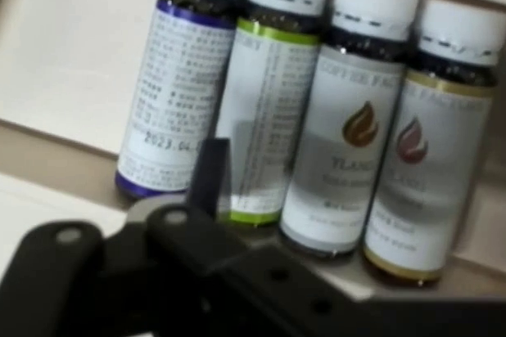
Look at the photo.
Question: Width of the gold-banded bottle at (433, 159) please.
Answer: 2.5 cm.

Question: Between the gold-banded bottle at (433, 159) and the purple-banded bottle at (180, 78), what's the distance?
Answer: 7.4 cm.

Question: Estimate how far from the lens the gold-banded bottle at (433, 159) is.
Answer: 16.6 cm.

Question: At what distance from the camera does the green-banded bottle at (270, 111) appear?
Answer: 17.0 cm.

Question: Judging from the image, how far is the white-labelled bottle at (346, 143) from the green-banded bottle at (270, 111)?
Answer: 2.3 cm.

Question: Whats the length of the gold-banded bottle at (433, 159)
Answer: 8.0 cm.

